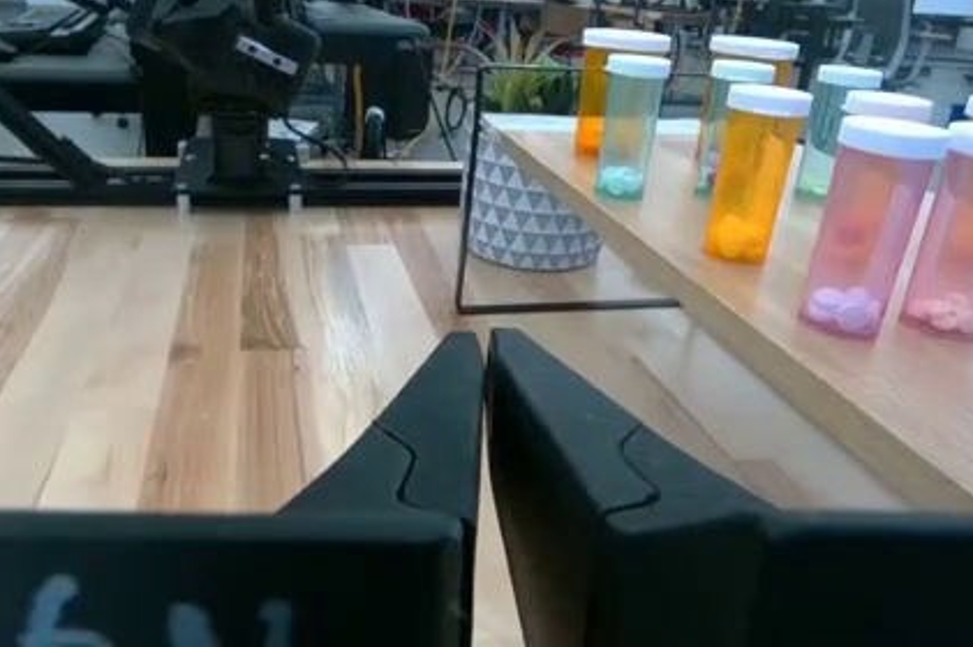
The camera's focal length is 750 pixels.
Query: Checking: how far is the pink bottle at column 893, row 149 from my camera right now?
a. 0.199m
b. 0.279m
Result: a
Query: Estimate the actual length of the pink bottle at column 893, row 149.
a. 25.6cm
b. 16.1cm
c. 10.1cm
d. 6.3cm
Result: d
